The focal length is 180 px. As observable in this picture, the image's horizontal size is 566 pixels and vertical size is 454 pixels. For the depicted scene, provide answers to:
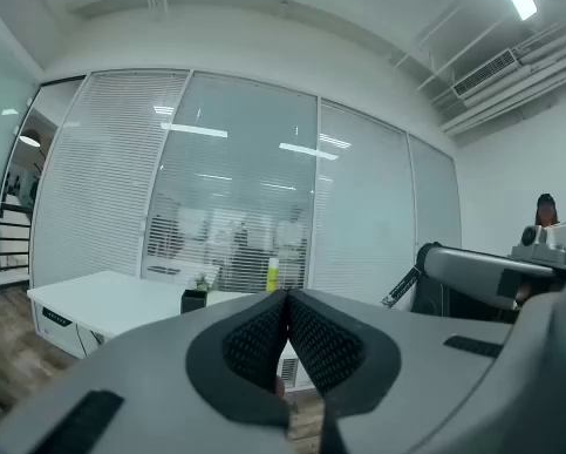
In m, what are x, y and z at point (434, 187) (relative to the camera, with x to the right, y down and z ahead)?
(1.694, -0.402, 1.595)

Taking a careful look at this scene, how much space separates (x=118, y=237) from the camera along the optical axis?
0.844 meters

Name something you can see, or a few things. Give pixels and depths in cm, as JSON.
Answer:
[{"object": "pen holder", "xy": [195, 299], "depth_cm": 58.8}]

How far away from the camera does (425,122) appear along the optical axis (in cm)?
166.5

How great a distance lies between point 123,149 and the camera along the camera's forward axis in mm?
850

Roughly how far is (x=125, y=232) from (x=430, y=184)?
2.709 meters

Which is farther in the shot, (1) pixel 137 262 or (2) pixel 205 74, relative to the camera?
(2) pixel 205 74

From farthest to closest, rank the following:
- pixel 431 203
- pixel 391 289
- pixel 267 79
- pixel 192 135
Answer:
pixel 431 203
pixel 391 289
pixel 267 79
pixel 192 135

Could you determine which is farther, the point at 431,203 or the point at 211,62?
the point at 431,203

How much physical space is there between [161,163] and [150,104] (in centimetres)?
49.4

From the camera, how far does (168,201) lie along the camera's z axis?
3.110 ft

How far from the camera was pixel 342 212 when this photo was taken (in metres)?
1.253

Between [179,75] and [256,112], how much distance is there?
70.0 centimetres

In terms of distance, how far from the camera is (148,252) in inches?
35.68

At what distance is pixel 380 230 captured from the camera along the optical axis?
134.3cm

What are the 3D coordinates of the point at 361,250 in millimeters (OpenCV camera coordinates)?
(594, 186, 1287)

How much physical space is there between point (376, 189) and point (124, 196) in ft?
6.020

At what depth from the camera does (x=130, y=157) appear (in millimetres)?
867
